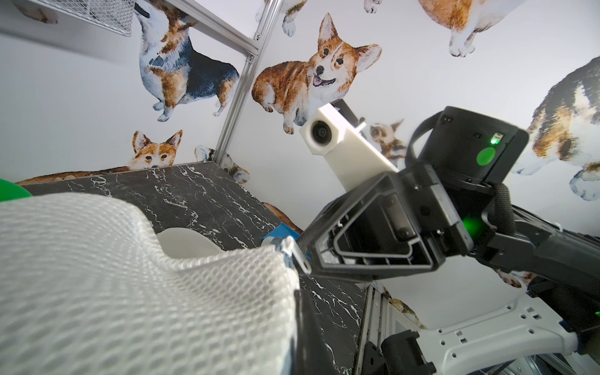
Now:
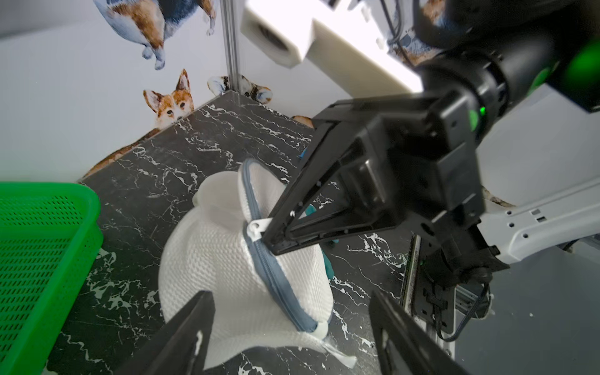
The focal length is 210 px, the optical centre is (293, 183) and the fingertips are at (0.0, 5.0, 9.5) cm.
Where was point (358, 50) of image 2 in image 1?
[373, 151]
